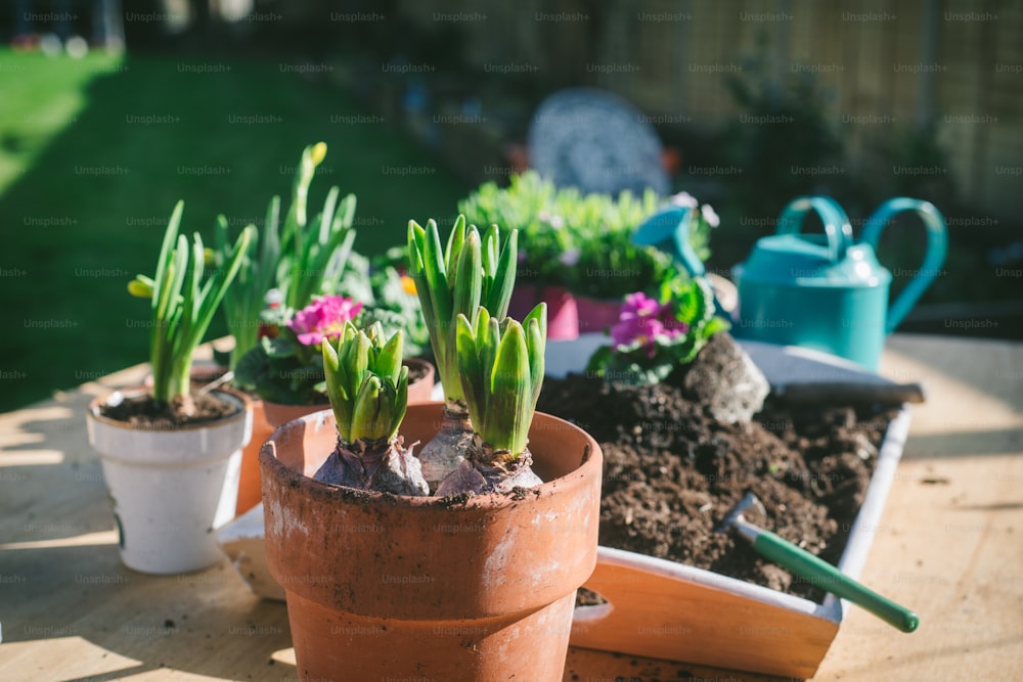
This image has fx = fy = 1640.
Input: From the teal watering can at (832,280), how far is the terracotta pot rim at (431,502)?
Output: ~64.8 cm
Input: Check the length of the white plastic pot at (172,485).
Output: ~14.4 cm
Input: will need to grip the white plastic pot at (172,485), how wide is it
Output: ~10.1 cm
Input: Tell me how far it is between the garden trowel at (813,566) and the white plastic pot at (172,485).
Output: ~48.7 cm
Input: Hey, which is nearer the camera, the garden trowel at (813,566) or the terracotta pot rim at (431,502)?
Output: the terracotta pot rim
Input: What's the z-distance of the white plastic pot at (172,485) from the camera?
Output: ~123.8 cm
